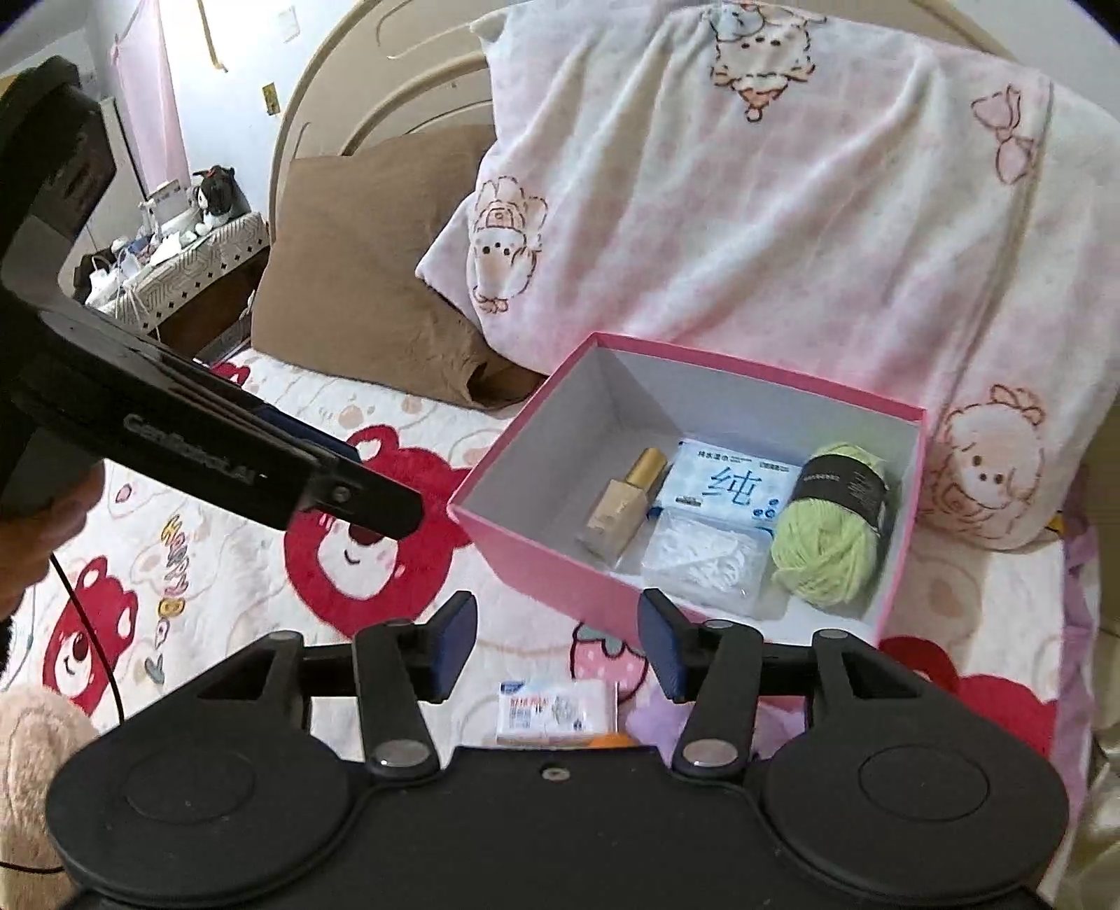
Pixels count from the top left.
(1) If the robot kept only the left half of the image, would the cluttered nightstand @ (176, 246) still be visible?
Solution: Yes.
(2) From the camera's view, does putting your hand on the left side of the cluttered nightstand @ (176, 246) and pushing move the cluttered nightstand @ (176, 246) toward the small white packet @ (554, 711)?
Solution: Yes.
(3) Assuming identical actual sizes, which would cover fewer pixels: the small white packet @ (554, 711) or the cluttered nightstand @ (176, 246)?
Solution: The cluttered nightstand.
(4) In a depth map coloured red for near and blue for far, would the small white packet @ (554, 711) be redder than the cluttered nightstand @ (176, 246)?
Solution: Yes.
